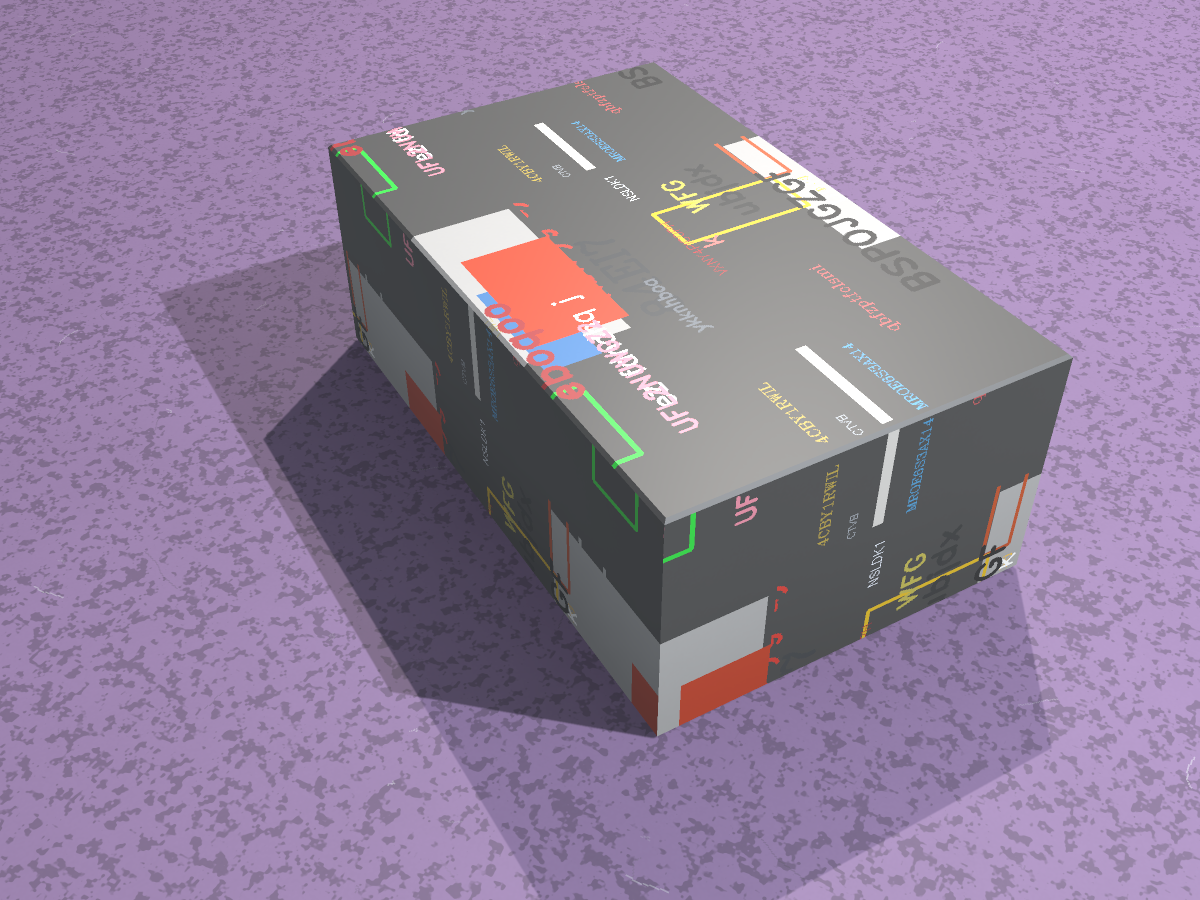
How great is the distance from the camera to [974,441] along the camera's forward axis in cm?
28.2

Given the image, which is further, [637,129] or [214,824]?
[637,129]

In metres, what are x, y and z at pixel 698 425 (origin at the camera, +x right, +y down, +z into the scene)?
(0.019, -0.005, 0.265)

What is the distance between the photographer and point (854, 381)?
276mm

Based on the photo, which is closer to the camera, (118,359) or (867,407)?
(867,407)

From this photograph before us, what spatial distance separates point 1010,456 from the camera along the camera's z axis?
0.961 feet

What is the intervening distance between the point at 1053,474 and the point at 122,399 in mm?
251

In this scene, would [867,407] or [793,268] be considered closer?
[867,407]

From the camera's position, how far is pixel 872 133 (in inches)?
19.35

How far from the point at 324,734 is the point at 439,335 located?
0.321 ft

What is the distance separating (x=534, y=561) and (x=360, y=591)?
1.64 inches

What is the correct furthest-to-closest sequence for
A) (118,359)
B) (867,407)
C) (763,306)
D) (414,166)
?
(118,359), (414,166), (763,306), (867,407)

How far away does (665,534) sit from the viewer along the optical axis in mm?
247

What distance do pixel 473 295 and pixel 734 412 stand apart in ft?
0.226

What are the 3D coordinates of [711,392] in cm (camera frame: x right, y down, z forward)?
(2.3, -1.2, 27.3)

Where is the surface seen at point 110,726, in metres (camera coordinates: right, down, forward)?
(-0.104, 0.059, 0.289)

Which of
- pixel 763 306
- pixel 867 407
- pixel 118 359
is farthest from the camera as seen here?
pixel 118 359

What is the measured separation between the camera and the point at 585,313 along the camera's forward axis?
295 mm

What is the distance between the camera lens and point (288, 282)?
0.419 metres

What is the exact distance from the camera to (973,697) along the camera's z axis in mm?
293

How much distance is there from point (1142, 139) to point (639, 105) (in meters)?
0.218

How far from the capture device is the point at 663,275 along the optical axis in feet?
1.005

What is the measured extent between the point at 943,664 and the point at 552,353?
0.364 feet
